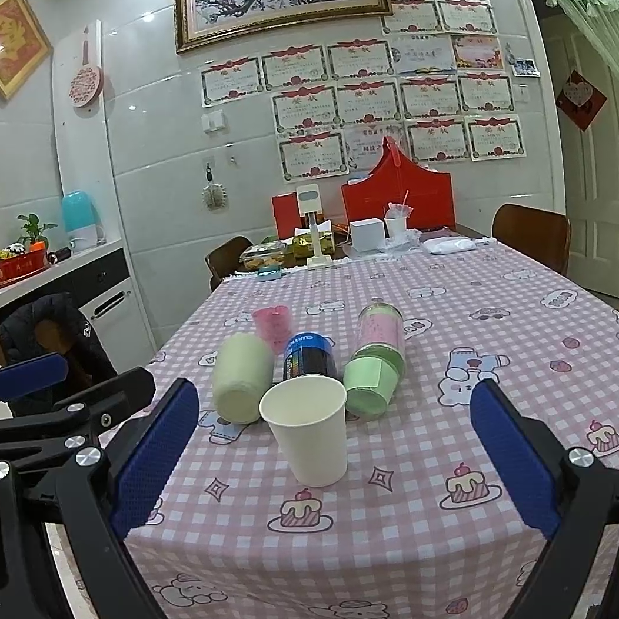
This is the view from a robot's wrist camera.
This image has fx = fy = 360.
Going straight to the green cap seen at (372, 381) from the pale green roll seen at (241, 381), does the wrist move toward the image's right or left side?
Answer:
Right
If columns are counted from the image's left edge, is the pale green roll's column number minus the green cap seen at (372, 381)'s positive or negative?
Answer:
Negative
